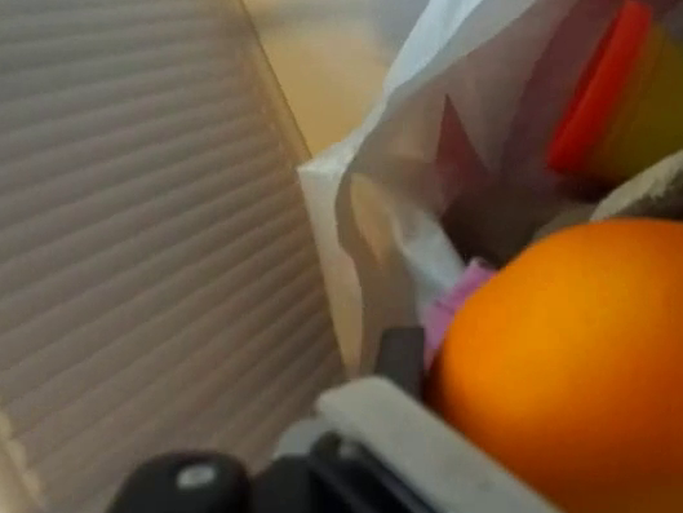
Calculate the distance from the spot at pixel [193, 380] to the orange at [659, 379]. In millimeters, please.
133 millimetres.
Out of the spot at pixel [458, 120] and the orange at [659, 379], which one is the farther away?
The spot at pixel [458, 120].
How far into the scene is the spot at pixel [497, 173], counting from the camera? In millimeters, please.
286 millimetres.
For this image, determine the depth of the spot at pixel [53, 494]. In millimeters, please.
188 millimetres.
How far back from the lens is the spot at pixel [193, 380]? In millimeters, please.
230 millimetres.
